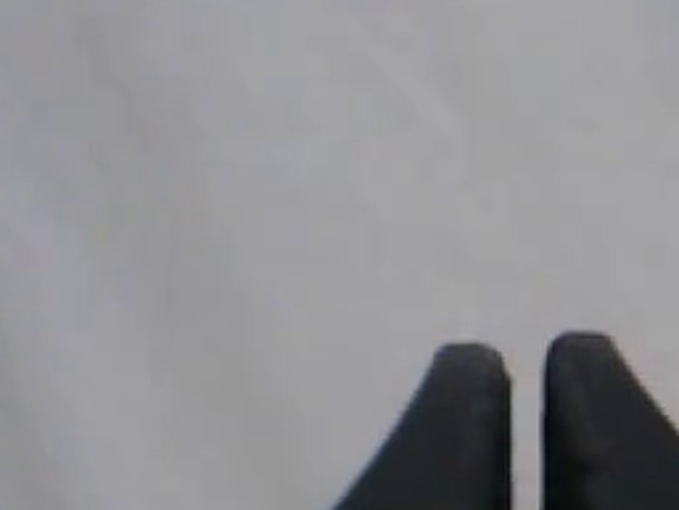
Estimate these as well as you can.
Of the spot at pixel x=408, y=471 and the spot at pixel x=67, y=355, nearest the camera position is the spot at pixel x=408, y=471.
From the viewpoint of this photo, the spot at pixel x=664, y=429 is 94 millimeters away.
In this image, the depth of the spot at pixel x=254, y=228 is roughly 778 millimeters.
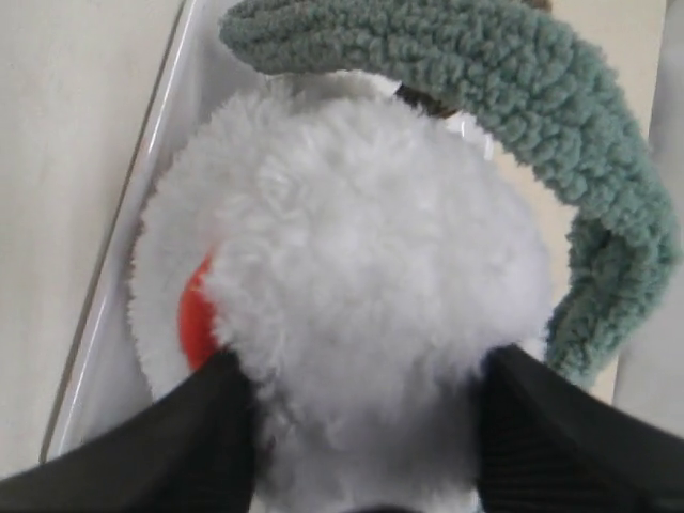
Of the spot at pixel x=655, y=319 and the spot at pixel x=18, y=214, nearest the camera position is the spot at pixel x=18, y=214.
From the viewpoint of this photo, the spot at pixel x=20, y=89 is 205 millimeters away.
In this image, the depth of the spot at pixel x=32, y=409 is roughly 220 millimeters.
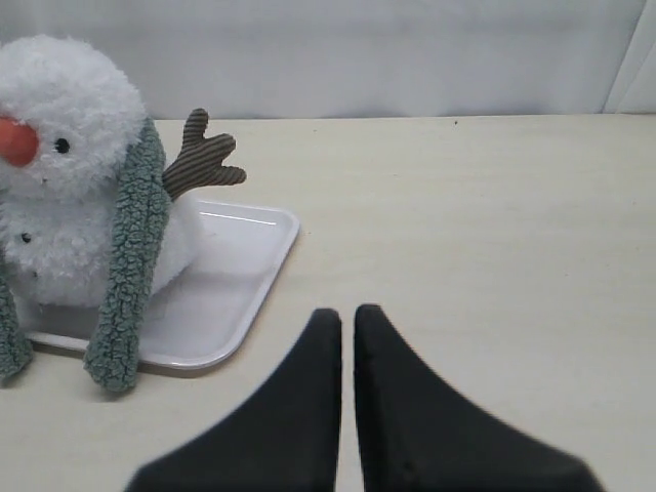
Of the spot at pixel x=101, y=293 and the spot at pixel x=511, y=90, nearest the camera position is the spot at pixel x=101, y=293.
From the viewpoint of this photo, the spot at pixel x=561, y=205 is 500 millimeters away.
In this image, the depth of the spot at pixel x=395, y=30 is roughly 631 millimeters.
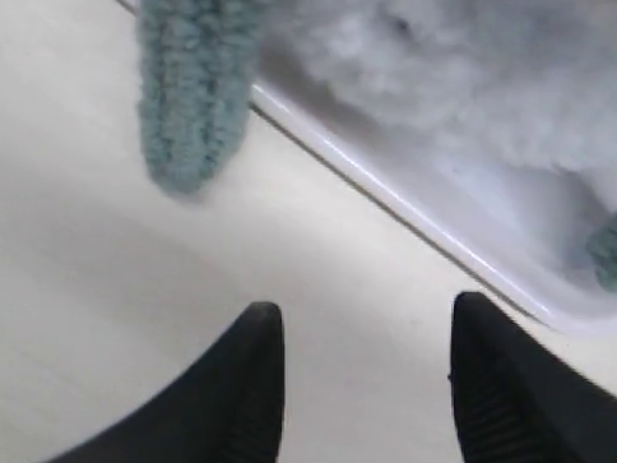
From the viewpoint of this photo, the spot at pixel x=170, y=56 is 144 millimeters away.
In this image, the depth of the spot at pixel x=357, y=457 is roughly 214 millimeters.
